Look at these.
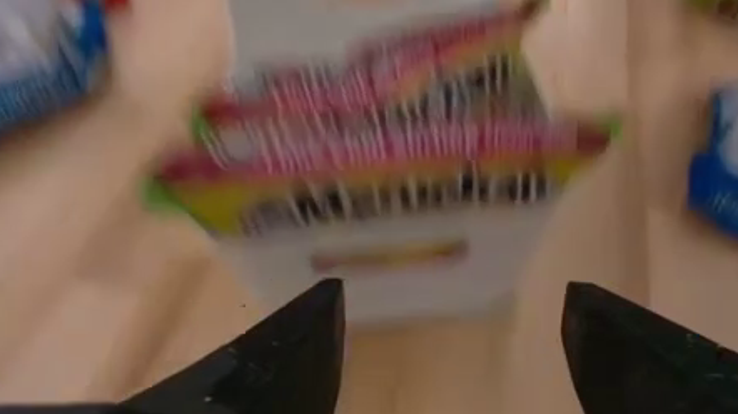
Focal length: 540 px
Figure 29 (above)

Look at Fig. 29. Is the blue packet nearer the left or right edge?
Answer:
left
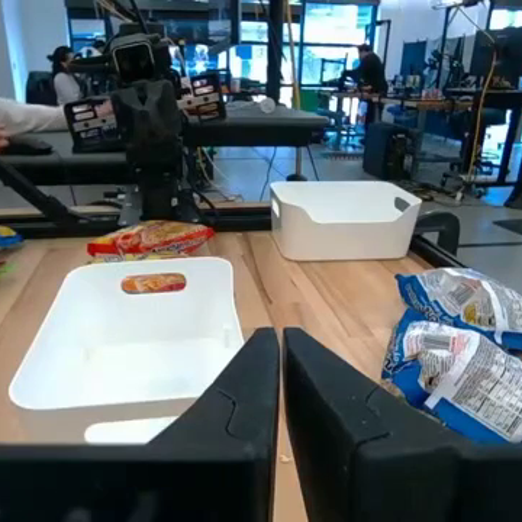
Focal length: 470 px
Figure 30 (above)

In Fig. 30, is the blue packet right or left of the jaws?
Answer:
right
